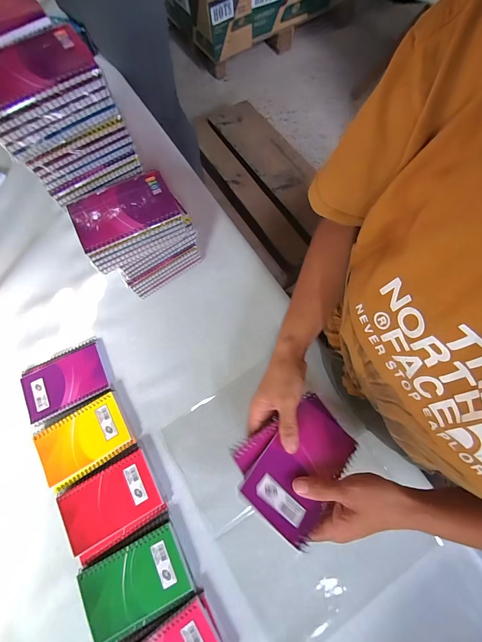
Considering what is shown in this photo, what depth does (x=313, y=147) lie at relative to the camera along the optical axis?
1.725 meters

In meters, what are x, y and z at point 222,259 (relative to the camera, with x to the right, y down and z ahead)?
(-0.035, -0.115, 0.535)

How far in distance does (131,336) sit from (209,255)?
0.660 ft

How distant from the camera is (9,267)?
55.1 centimetres

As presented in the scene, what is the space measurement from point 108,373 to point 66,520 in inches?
8.07

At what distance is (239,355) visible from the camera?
0.483 metres

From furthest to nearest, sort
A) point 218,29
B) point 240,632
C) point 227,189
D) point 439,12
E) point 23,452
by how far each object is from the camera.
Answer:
point 218,29 → point 227,189 → point 23,452 → point 240,632 → point 439,12

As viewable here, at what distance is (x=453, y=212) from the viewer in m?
0.179

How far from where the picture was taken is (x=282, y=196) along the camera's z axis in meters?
1.344

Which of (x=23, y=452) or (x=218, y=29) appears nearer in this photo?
(x=23, y=452)

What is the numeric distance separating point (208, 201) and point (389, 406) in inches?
19.14

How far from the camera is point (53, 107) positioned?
0.309 meters

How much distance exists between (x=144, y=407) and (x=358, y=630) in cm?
39.9

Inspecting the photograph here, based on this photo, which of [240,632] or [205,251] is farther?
[205,251]

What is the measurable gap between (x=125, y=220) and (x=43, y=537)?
1.495ft

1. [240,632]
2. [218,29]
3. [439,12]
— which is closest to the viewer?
[439,12]

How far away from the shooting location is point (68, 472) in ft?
1.356

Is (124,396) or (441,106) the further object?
(124,396)

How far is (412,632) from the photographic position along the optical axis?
363 millimetres

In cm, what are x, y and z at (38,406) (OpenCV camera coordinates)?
(-32.2, 13.6, 45.8)

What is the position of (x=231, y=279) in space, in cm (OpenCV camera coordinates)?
(-1.7, -7.6, 52.9)

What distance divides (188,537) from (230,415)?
0.552 feet

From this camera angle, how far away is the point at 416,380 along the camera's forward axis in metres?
0.239
